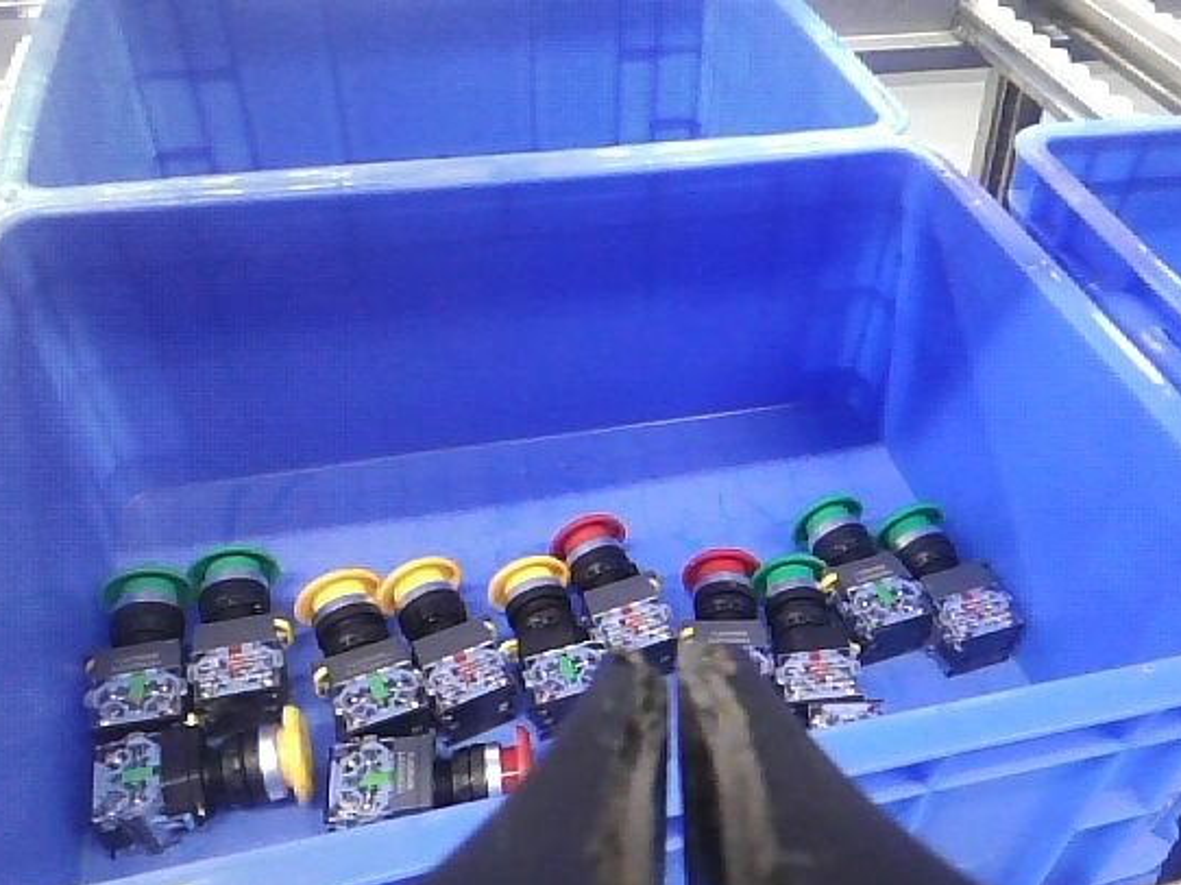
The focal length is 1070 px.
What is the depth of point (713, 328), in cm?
56.8
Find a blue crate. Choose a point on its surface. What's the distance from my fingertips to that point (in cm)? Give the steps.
Where the fingertips would meet: at (664, 783), depth ≈ 11.6 cm
Blue crate: at (136, 88), depth ≈ 67.8 cm
Forward = object depth − fingertip depth = 67.8 − 11.6 = 56.2 cm
Right of the fingertips ≈ -33.2 cm
Down from the fingertips ≈ -27.7 cm
Total distance = √(forward² + right² + down²) = √(56.2² + (-33.2)² + (-27.7)²) = 70.9 cm
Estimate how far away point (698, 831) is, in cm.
10.3
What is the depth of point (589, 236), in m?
0.507
